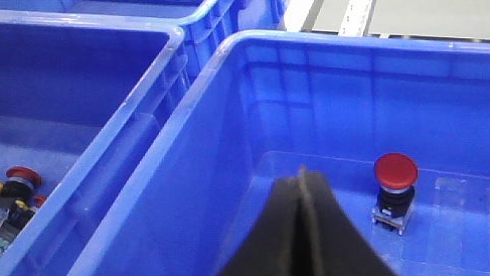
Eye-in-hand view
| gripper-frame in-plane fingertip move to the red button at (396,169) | 9.1 cm to the right, 16.2 cm down |
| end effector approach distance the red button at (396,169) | 29.0 cm |
